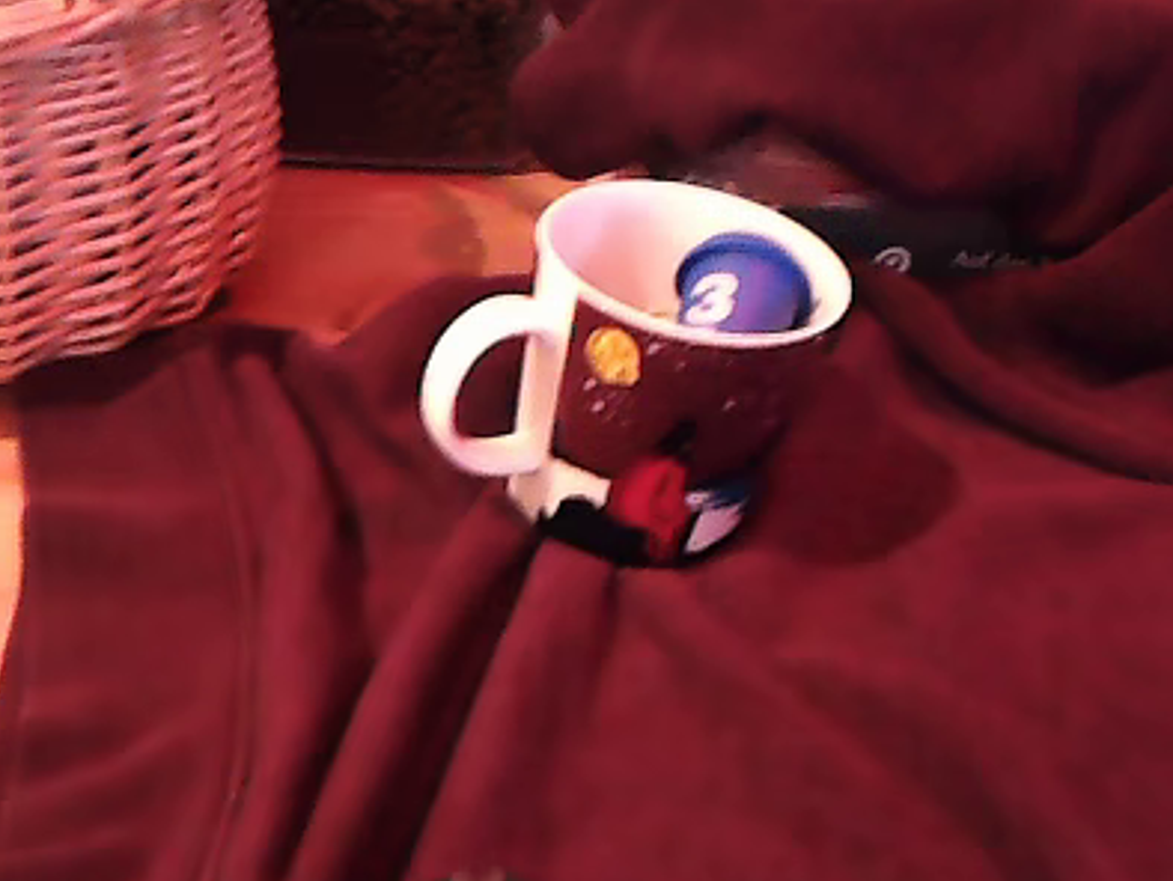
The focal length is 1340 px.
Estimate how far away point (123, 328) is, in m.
0.429
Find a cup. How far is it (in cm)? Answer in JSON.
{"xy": [653, 415], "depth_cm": 33.9}
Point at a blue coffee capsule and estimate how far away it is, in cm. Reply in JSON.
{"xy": [739, 281], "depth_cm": 36.6}
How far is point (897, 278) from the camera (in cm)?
45.0
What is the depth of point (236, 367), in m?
0.421
